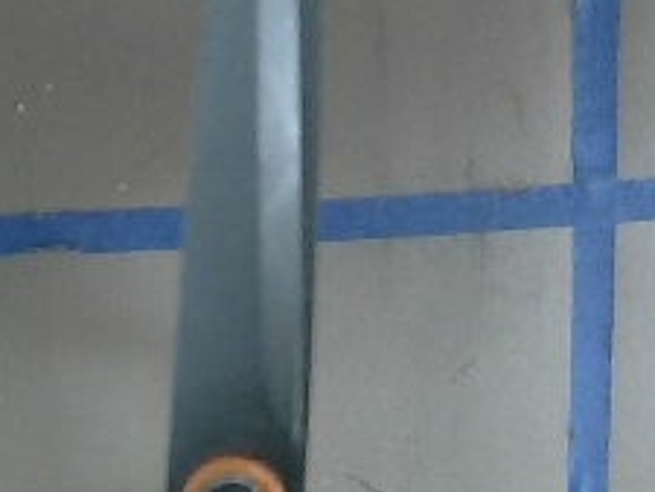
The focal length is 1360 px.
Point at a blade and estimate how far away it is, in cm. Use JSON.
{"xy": [243, 333], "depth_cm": 13.4}
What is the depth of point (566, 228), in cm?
31.5
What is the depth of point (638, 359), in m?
0.323
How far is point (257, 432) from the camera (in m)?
0.135
